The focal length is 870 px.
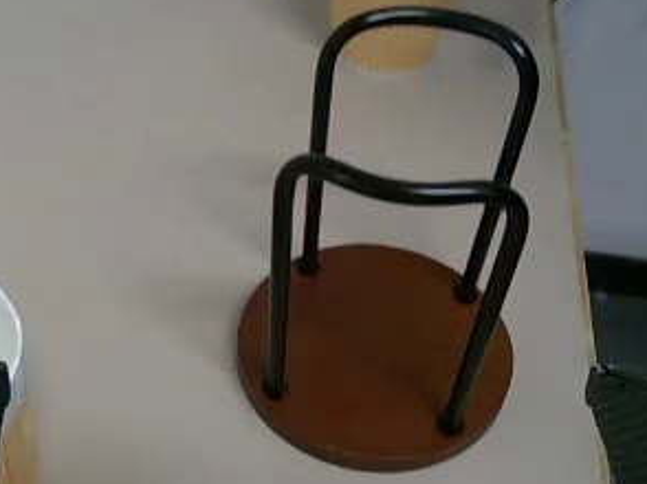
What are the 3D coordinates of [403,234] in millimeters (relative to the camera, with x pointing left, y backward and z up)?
(-34, -392, 3)

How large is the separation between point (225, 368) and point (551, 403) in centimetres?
12.4

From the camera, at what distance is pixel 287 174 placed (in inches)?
9.92

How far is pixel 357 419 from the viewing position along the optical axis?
0.313 m

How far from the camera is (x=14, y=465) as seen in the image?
25.0 cm

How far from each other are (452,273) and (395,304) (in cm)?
3.1

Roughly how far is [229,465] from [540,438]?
0.374 feet

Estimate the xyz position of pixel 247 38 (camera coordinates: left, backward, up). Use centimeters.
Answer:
(4.3, -48.7, 11.1)

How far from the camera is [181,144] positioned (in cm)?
42.3

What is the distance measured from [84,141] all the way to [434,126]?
0.172 metres

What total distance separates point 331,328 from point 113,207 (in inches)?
4.75

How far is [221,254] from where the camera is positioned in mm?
376

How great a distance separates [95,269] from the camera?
36.4cm

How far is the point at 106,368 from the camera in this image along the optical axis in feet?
1.089

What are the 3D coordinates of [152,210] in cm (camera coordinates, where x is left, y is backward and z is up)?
(7.8, -39.1, 1.4)

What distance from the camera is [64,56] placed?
1.541ft

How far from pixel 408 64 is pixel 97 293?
0.696 feet

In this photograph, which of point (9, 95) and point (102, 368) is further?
point (9, 95)

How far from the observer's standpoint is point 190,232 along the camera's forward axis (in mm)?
383
